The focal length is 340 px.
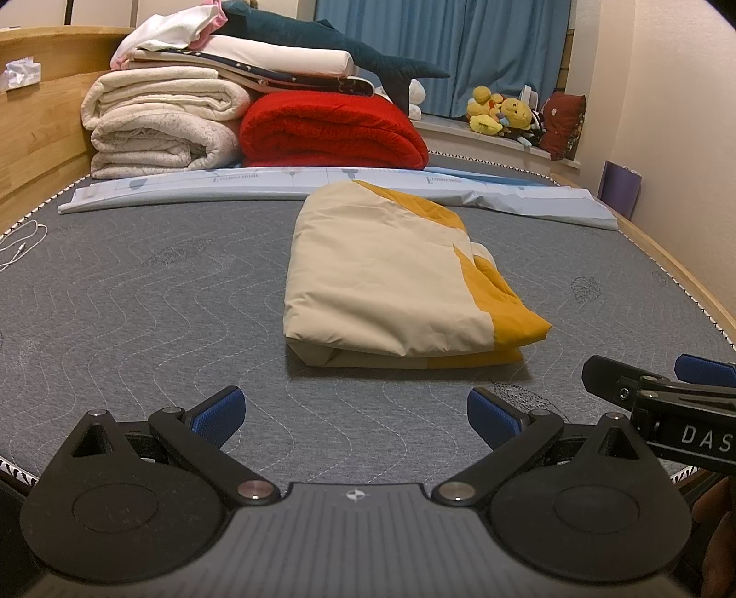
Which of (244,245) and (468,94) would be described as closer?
(244,245)

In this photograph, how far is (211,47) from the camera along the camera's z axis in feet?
2.64

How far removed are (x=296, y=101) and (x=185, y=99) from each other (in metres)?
0.36

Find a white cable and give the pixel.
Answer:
[22, 244]

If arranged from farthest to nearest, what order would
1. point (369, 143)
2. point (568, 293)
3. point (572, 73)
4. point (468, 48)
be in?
point (468, 48)
point (572, 73)
point (369, 143)
point (568, 293)

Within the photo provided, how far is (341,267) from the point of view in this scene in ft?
1.39

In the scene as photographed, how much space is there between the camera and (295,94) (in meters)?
0.89

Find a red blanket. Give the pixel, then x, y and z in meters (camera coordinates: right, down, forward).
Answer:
[331,129], at (-0.081, -0.516, 0.900)

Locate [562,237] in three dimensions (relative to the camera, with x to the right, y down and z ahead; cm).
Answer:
(58.2, -19.8, 84.3)

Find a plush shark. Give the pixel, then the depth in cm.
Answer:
(323, 37), 89.8 cm

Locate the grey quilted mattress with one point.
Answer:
(138, 285)

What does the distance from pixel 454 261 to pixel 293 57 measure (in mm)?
874

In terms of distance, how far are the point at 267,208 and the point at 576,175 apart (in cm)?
161.4

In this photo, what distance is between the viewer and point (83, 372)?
1.051 ft

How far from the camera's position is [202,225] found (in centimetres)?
66.0

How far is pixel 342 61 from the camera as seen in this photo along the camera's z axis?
2.839 feet

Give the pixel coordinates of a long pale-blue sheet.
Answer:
[323, 177]

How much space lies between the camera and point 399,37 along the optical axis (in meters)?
1.61

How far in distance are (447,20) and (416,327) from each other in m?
2.22

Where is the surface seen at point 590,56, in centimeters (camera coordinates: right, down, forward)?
(121.0, -130.6, 110.8)

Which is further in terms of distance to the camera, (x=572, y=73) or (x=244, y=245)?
(x=572, y=73)

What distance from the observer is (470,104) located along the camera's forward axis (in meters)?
1.50
